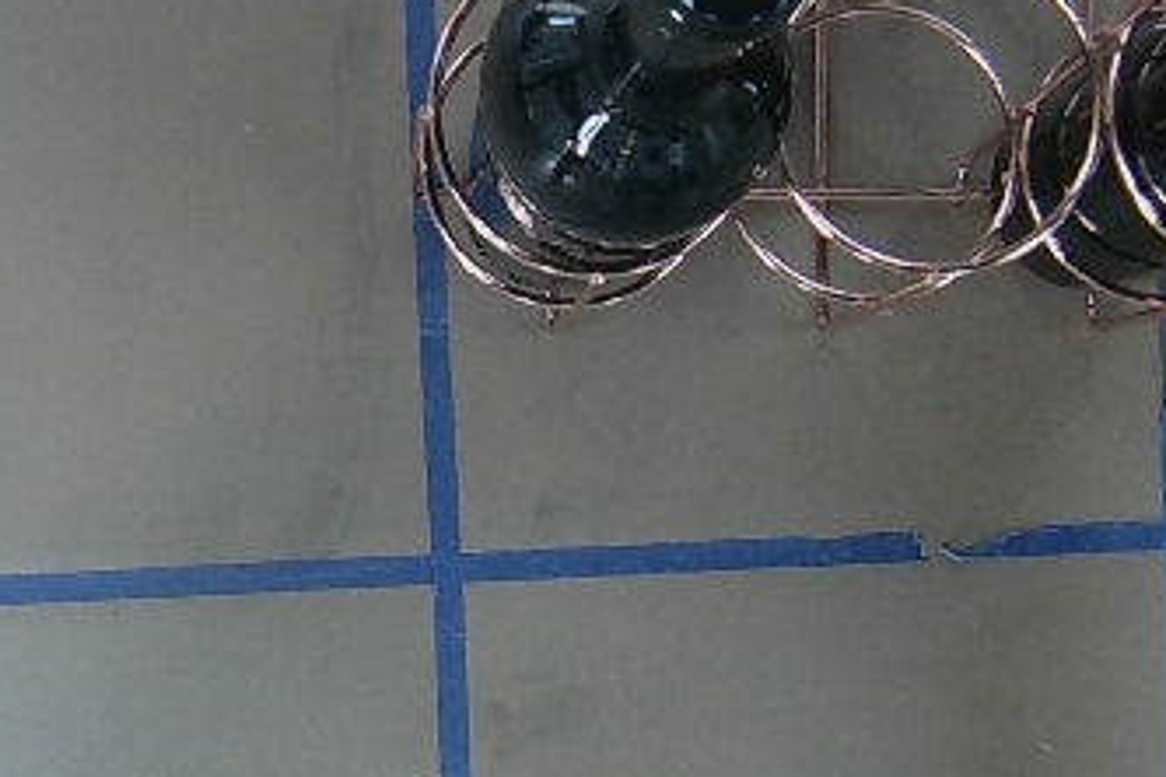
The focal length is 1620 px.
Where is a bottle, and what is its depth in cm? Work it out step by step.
Position in the image: (632, 113)
Opposite edges: (491, 35), (791, 87)
Apparent size = √((791 − 491)² + (87 − 35)²) = 304 px
True size ≈ 6.8 cm
Depth = focal length × true size ÷ apparent size = 1620 × 6.8 ÷ 304 = 36.2 cm
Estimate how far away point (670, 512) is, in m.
0.523
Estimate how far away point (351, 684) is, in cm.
52.5
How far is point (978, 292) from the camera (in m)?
0.522
